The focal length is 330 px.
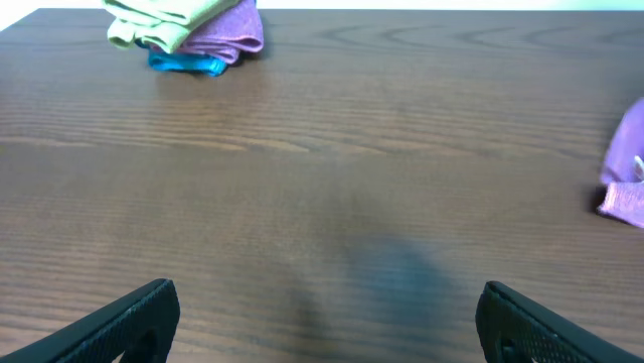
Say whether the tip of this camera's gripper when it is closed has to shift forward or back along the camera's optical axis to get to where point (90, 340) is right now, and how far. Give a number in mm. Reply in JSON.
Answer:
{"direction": "back", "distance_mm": 33}

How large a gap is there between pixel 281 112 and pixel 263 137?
0.04 m

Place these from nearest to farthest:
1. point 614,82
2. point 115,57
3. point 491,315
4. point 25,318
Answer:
point 491,315, point 25,318, point 614,82, point 115,57

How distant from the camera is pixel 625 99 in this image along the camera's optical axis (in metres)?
0.36

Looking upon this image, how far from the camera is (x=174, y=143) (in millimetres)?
329

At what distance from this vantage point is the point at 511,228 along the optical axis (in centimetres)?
25.5

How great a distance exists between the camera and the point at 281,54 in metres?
0.45

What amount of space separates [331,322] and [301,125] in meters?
0.20

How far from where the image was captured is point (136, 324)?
0.08 metres

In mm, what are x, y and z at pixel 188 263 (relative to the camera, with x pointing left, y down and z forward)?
(101, 60, 240)

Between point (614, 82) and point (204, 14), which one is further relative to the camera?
point (614, 82)

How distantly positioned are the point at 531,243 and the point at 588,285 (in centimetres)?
4.2

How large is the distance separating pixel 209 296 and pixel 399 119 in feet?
0.81

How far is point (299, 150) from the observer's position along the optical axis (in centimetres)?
31.7

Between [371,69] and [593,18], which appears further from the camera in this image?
[593,18]

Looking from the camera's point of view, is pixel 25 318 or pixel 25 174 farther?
pixel 25 174

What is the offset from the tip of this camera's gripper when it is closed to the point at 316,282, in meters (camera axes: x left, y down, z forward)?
(0.005, 0.036, 0.133)

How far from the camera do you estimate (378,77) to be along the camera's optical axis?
404 millimetres

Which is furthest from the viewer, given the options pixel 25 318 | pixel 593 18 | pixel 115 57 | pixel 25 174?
pixel 593 18

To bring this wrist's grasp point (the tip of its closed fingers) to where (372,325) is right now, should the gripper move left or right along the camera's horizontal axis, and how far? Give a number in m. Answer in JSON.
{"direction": "right", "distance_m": 0.032}

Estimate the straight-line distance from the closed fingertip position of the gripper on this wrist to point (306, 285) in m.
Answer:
0.14

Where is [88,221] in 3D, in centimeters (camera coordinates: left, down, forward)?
(19.5, 3.2, 26.7)

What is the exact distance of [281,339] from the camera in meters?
0.20

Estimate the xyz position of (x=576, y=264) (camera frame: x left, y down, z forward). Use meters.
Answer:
(-0.181, 0.059, 0.233)

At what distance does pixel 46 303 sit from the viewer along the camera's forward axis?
0.22m

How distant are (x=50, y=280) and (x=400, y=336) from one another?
0.812ft

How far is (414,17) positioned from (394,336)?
1.593 feet
